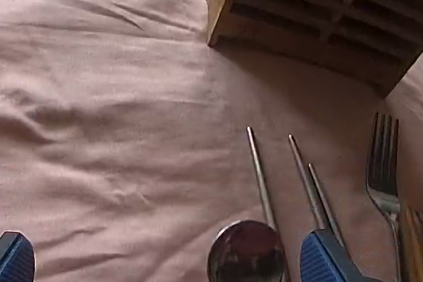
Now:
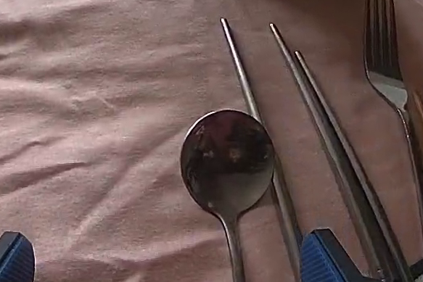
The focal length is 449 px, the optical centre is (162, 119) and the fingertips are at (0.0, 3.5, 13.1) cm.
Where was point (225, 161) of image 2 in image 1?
[246, 267]
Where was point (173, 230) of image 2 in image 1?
out of view
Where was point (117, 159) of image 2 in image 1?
[152, 253]
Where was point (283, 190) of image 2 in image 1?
out of view
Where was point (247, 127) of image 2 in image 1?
[266, 237]
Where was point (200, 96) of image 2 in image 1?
[225, 201]
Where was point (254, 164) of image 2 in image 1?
[268, 268]
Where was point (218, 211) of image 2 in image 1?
out of view
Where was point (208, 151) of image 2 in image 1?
[233, 256]
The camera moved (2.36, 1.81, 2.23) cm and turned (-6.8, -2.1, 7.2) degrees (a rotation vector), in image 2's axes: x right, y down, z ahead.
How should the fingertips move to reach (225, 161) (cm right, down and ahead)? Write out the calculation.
Match in image 1: (246, 267)
Lens distortion: too large to triangulate
Depth ≈ 15.3 cm
Right of the camera = (x - centre x) × depth / focal length = (225 - 162) × 15.3 / 449 = 2.1 cm
Down from the camera = (y - centre y) × depth / focal length = (161 - 119) × 15.3 / 449 = 1.4 cm
From the fingertips = (right, down, depth) - fingertips = (2.1, 1.4, 15.3) - (0.0, 3.5, 13.1) = (2.1, -2.1, 2.2) cm
If I closed now, would that point be between the fingertips? no
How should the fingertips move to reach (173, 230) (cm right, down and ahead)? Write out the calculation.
Match in image 1: out of view, so can't triangulate
Depth ≈ 14.2 cm
Right of the camera = (x - centre x) × depth / focal length = (173 - 162) × 14.2 / 449 = 0.3 cm
Down from the camera = (y - centre y) × depth / focal length = (230 - 119) × 14.2 / 449 = 3.5 cm
From the fingertips = (right, down, depth) - fingertips = (0.3, 3.5, 14.2) - (0.0, 3.5, 13.1) = (0.3, 0.0, 1.1) cm
If I closed now, would that point be between the fingertips? maybe
